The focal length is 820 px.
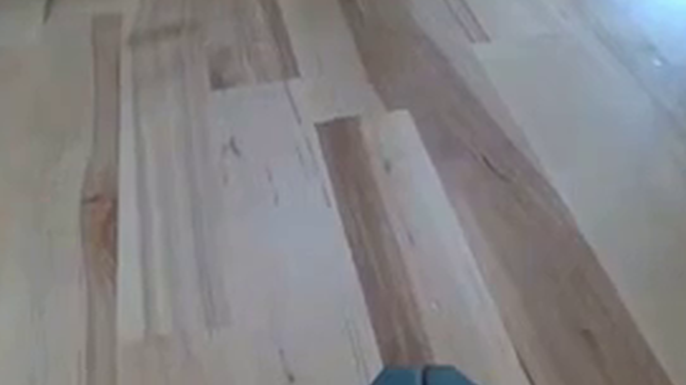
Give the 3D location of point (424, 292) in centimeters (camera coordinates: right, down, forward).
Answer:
(2.9, 3.6, 29.4)

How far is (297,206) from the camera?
33.3 cm

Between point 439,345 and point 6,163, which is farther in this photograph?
point 6,163

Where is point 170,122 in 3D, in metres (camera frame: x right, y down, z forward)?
(-0.079, -0.031, 0.384)

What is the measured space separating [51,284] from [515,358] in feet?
0.557

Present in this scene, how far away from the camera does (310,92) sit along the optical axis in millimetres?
398

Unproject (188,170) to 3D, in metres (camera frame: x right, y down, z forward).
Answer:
(-0.066, -0.009, 0.355)

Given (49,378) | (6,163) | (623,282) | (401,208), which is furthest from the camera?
(6,163)

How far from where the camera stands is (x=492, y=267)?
0.301 meters

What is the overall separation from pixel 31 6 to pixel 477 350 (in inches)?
13.61

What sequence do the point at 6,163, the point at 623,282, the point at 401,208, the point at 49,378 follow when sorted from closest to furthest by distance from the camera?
the point at 49,378
the point at 623,282
the point at 401,208
the point at 6,163

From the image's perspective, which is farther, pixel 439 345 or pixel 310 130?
pixel 310 130

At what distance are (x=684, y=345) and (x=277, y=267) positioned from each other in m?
0.145

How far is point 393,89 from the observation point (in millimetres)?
397

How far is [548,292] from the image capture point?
11.46 inches

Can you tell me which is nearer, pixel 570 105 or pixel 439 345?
pixel 439 345

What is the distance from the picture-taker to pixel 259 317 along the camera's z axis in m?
0.287

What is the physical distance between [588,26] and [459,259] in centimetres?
19.1

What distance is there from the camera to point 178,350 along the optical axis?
0.277 meters

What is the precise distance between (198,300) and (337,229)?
0.201 feet

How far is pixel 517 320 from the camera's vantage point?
0.922 feet

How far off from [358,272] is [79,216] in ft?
0.388

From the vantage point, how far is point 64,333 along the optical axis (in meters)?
0.286
